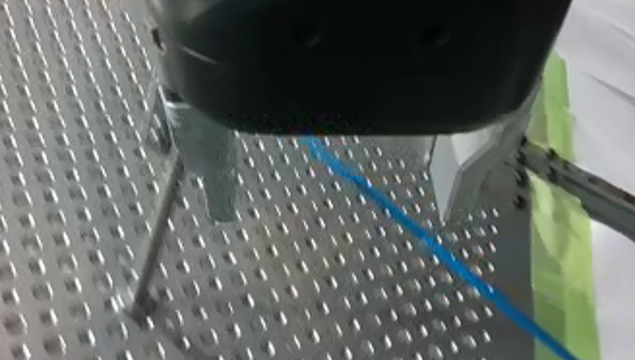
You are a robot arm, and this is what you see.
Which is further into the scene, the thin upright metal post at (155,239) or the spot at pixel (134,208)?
The spot at pixel (134,208) is more distant.
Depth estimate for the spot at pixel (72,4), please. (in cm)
It's 43.4 cm away.
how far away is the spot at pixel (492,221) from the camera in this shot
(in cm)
I'd estimate 45.2 cm.
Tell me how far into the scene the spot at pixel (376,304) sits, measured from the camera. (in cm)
I'd estimate 35.4 cm.
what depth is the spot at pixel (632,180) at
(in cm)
It's roughly 58.1 cm from the lens.
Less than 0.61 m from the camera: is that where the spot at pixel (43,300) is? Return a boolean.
true
